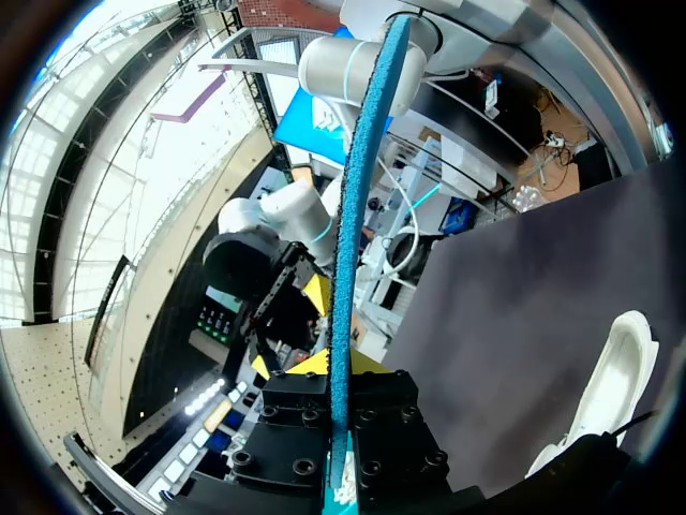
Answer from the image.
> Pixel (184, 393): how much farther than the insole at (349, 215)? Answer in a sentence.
In this image, pixel (184, 393) is behind the insole at (349, 215) by roughly 4.49 meters.
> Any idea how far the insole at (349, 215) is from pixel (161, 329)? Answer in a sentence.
The estimated distance from pixel (161, 329) to the insole at (349, 215) is 6.49 meters.
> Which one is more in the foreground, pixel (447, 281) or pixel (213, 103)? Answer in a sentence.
In this photo, of pixel (447, 281) and pixel (213, 103), the one closer to the camera is pixel (447, 281).
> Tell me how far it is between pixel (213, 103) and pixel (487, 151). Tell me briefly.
The distance of pixel (213, 103) from pixel (487, 151) is about 4.76 meters.
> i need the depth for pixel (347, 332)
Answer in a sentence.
Relative to the camera, pixel (347, 332) sits at a depth of 0.07 meters.
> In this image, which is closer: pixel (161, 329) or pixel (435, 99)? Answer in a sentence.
Between pixel (161, 329) and pixel (435, 99), the one that comes first in depth is pixel (435, 99).
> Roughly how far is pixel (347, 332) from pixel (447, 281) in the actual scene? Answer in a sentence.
The direct distance between pixel (347, 332) and pixel (447, 281) works out to 0.74 meters.
